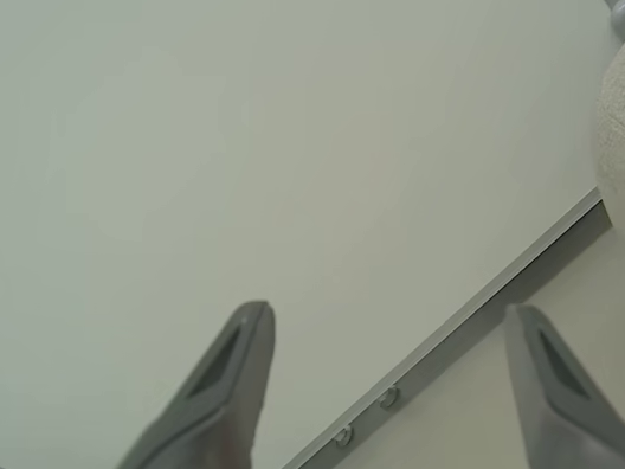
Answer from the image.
between pixel (497, 378) and pixel (83, 78) which is further from camera
Options: pixel (83, 78) | pixel (497, 378)
pixel (497, 378)
Guess how far pixel (44, 359) is from the lens.
Options: 74.3 cm | 42.4 cm | 24.2 cm | 13.8 cm
74.3 cm
how far away is pixel (491, 250) from the camera in this shot
Options: 71.8 cm | 104.6 cm
71.8 cm
distance from camera to pixel (45, 296)?
Options: 37.7 cm | 70.5 cm
70.5 cm
Let me know the depth of pixel (122, 274).
Options: 140.1 cm | 69.9 cm | 280.7 cm
69.9 cm
how far between pixel (491, 250) and pixel (118, 392)
Options: 29.7 cm | 51.9 cm | 90.6 cm | 158.2 cm
51.9 cm
